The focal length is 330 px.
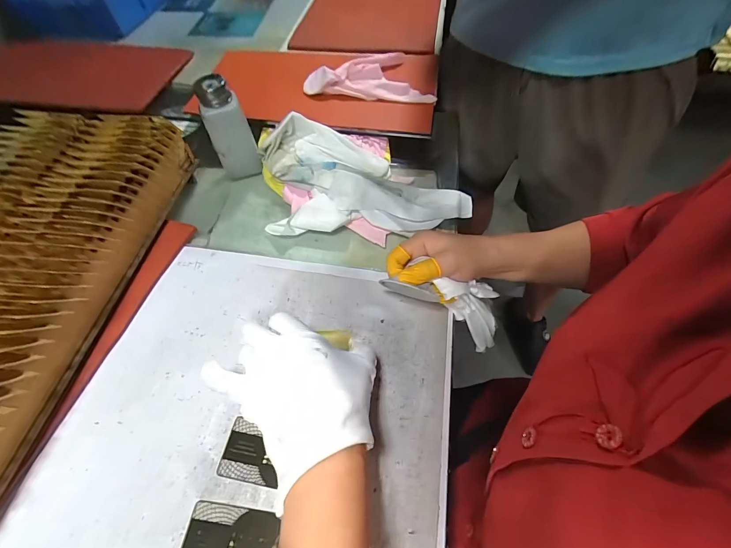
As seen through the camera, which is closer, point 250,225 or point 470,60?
point 250,225

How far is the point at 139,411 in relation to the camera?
0.32m

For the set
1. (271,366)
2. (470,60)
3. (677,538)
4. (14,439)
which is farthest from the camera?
(470,60)

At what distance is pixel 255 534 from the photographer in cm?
26.7

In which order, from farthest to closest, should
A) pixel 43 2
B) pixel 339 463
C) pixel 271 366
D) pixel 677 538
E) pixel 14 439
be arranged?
pixel 43 2 > pixel 14 439 > pixel 271 366 > pixel 339 463 > pixel 677 538

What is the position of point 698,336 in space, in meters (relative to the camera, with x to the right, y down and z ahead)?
(0.156, 0.029, 0.156)

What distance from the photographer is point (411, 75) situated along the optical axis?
625 mm

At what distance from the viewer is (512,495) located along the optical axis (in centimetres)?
19.2

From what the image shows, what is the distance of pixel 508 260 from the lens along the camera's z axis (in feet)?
1.14

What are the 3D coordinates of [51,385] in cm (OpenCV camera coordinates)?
(-29.4, 10.5, 31.4)

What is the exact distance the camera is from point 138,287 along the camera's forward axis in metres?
0.39

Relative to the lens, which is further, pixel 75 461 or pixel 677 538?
pixel 75 461

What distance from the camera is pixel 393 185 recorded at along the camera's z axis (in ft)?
1.50

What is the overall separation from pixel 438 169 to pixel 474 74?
0.513ft

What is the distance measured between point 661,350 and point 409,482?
21.2 centimetres

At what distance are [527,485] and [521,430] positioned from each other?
0.108 ft

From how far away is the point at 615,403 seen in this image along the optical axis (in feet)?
0.55

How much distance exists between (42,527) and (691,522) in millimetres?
432

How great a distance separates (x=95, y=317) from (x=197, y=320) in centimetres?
9.9

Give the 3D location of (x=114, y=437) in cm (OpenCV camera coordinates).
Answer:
(-23.2, 15.1, 30.9)

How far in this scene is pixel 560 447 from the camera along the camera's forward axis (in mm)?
179

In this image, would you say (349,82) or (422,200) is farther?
(349,82)

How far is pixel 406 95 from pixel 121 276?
475 mm
